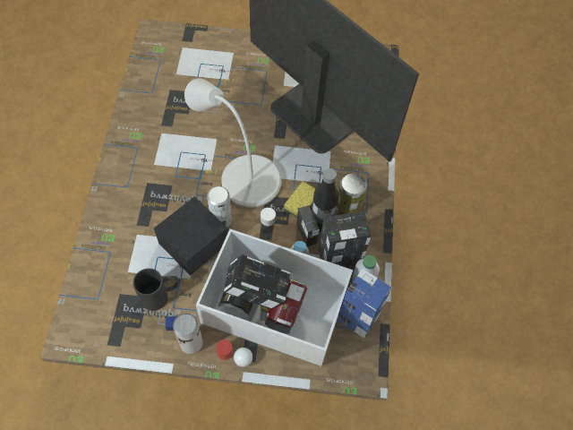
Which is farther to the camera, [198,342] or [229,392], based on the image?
[229,392]

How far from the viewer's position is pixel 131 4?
300.7 centimetres

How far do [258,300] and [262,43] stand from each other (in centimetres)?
75.7

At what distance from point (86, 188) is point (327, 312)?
135.8 centimetres

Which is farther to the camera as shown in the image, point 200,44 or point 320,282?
point 200,44

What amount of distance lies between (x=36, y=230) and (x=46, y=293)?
0.26m

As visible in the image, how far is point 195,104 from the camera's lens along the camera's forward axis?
5.188 ft

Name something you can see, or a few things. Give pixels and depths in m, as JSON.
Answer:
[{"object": "box", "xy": [345, 238], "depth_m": 1.451}, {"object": "cylinder", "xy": [224, 349], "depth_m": 1.462}]

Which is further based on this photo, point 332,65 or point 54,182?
point 54,182

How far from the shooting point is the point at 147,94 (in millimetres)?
1847

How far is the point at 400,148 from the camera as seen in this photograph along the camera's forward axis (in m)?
2.67

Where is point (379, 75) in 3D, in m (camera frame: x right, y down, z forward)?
(0.210, -0.316, 1.476)

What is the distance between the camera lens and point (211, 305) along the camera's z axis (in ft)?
5.08

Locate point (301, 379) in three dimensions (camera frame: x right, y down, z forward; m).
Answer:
(0.034, 0.373, 1.475)

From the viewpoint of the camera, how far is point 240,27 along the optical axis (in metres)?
2.96

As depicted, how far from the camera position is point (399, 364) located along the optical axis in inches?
88.21

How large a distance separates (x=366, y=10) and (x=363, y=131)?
1.56 m

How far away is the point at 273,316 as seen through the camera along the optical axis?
1.46 meters
